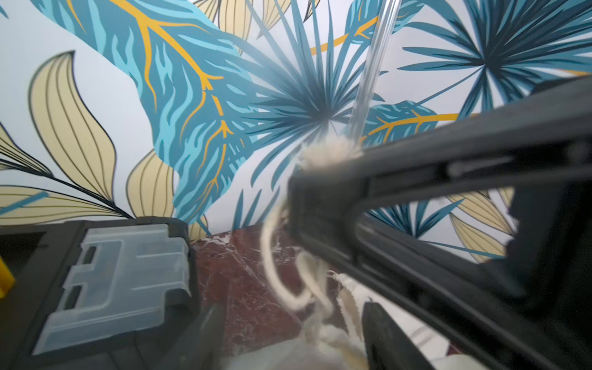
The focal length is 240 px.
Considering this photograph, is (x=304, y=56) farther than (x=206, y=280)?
Yes

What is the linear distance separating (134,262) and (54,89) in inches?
10.63

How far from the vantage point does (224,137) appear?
1.652ft

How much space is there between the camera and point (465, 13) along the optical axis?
49.2cm

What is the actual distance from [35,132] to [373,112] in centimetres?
71.0

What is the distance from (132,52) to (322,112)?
43.9cm

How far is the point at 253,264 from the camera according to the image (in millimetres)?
520

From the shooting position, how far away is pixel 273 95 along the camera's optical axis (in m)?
0.533

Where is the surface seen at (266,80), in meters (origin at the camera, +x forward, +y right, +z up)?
(0.507, -0.064, 0.213)

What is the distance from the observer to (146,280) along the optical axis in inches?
8.94

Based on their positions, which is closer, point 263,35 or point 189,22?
point 189,22

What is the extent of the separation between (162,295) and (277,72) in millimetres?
449

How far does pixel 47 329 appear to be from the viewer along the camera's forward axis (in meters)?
0.178

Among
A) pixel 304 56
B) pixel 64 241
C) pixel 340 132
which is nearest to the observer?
pixel 64 241

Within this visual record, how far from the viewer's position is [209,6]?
0.387 meters

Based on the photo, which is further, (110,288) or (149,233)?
(149,233)

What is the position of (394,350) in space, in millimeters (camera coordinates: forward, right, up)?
(70, 28, -44)

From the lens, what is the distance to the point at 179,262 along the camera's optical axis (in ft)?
0.835

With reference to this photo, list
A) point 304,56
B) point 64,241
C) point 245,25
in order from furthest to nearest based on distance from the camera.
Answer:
point 304,56 > point 245,25 > point 64,241

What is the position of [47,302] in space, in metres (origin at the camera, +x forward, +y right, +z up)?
(0.193, -0.204, -0.090)

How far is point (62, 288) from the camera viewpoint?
0.673 feet

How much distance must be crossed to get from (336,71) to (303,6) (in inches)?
6.84

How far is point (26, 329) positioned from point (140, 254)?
8.9cm
